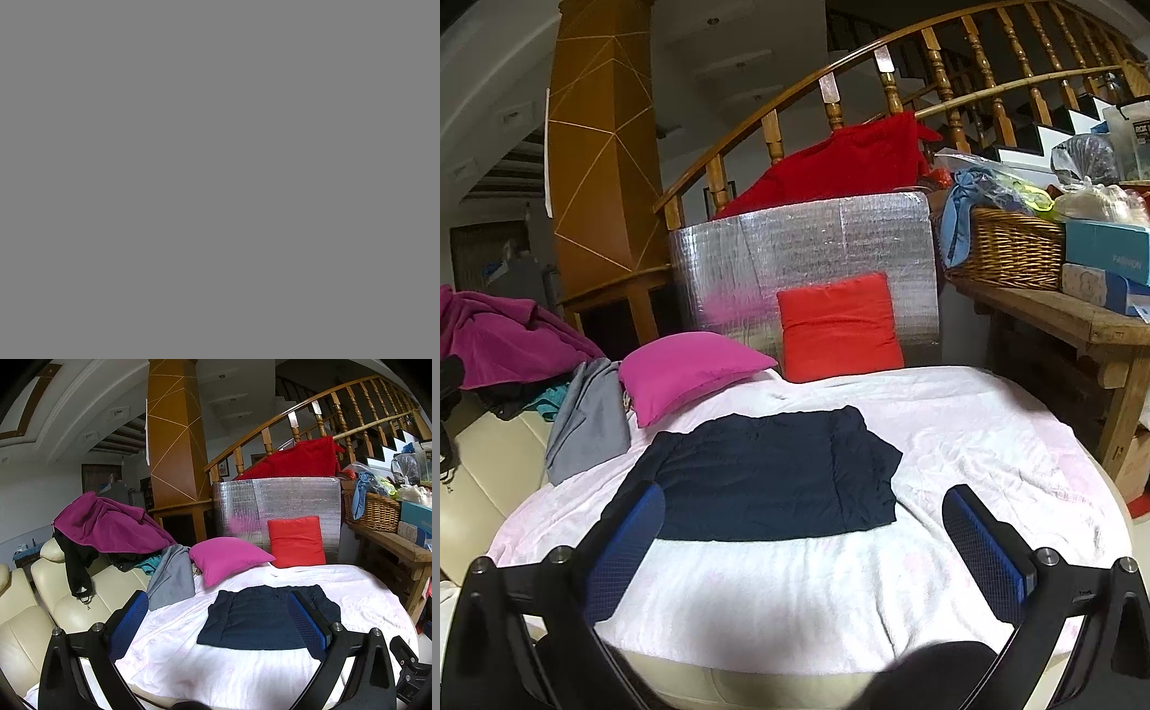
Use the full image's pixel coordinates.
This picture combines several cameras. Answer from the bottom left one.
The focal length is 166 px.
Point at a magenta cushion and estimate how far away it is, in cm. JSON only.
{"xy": [230, 559], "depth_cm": 80.2}
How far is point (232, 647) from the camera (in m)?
0.44
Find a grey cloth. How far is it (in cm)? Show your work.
Pixel: (173, 577)
Edges: (150, 579), (193, 574)
Apparent size = sqrt((193 - 150)**2 + (579 - 574)**2) = 43 px
Actual size ~ 23.0 cm
Distance from the camera = focal length * actual size / apparent size = 166 * 23.0 / 43 = 88.8 cm
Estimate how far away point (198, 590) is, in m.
0.85
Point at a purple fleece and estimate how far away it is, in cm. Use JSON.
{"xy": [108, 526], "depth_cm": 64.5}
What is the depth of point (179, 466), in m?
1.06
